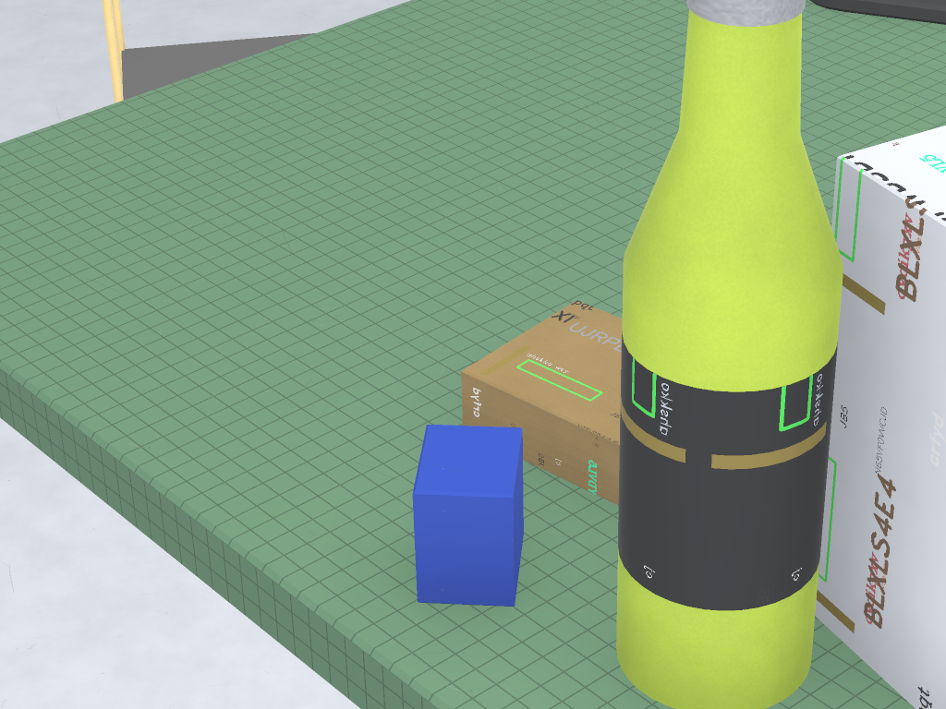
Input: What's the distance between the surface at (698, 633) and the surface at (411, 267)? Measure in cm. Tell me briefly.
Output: It's about 28.8 cm.
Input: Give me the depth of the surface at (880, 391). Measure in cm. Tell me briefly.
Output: The depth is 59.6 cm.
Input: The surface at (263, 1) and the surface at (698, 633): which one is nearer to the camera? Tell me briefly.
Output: Pretty sure it's the surface at (698, 633).
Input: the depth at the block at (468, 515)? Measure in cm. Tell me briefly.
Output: It's about 65.3 cm away.
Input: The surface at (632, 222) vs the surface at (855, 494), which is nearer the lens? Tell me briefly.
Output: Should be the surface at (855, 494).
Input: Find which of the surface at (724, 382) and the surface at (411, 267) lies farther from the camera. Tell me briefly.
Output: I think the surface at (411, 267).
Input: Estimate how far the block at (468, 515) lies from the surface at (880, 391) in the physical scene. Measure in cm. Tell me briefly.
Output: That's roughly 13.6 cm.
